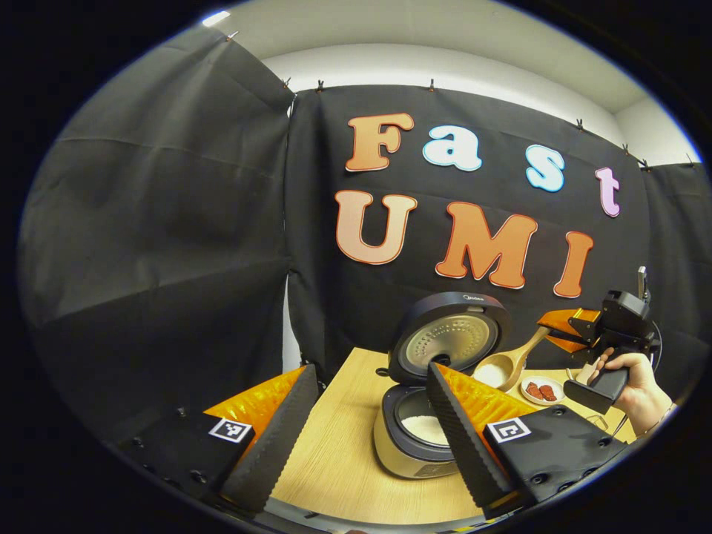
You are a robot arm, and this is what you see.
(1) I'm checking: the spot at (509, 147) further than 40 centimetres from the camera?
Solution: Yes.
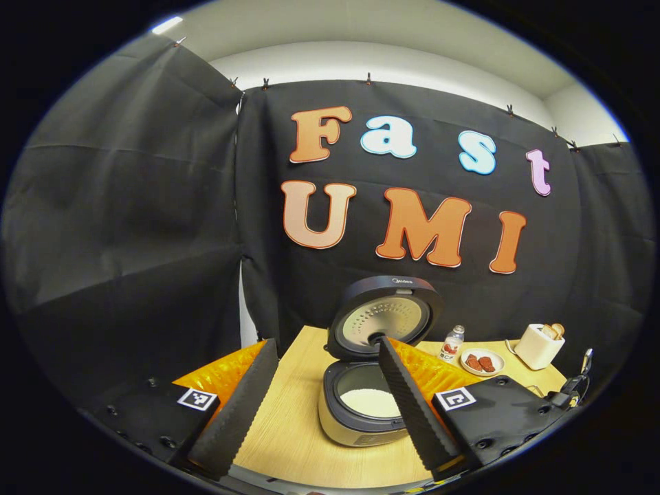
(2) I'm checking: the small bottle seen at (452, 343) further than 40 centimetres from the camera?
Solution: Yes.
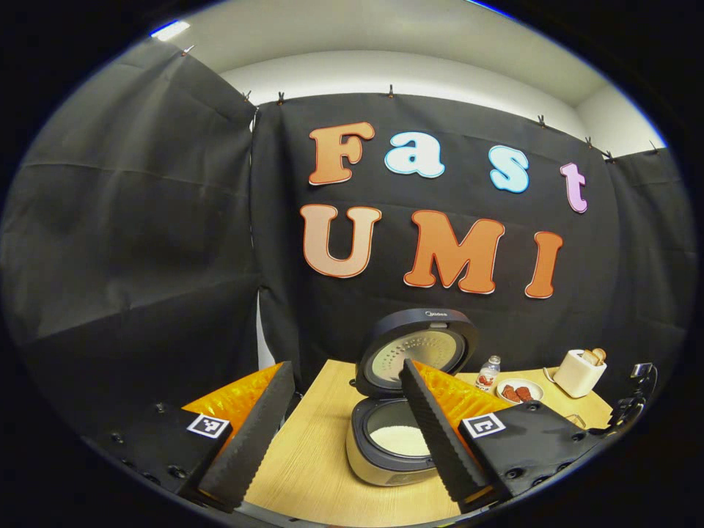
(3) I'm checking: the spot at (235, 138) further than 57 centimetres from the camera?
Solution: Yes.
